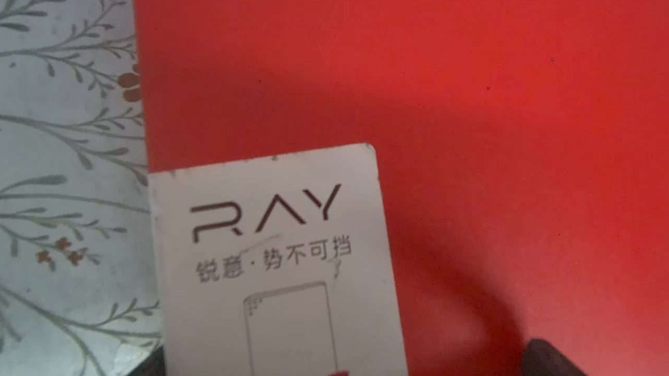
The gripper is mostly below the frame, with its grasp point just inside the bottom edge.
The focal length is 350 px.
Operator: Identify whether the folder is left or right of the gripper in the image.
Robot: right
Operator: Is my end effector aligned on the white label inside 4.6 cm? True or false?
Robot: True
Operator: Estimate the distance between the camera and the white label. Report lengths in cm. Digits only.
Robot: 8.7
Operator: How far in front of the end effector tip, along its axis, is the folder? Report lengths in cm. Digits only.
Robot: 3.8
